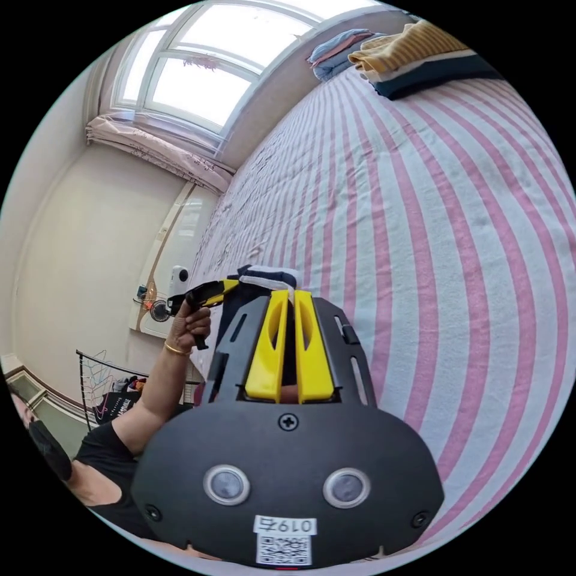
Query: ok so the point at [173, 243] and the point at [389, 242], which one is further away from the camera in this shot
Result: point at [173, 243]
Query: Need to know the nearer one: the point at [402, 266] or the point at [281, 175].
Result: point at [402, 266]
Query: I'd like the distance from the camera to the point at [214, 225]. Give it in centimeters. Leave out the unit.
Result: 155.5
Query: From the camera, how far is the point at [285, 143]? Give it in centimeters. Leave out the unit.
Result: 59.1
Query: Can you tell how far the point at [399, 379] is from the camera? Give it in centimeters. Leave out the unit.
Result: 10.0
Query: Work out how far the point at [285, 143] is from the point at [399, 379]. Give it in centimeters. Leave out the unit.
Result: 89.7
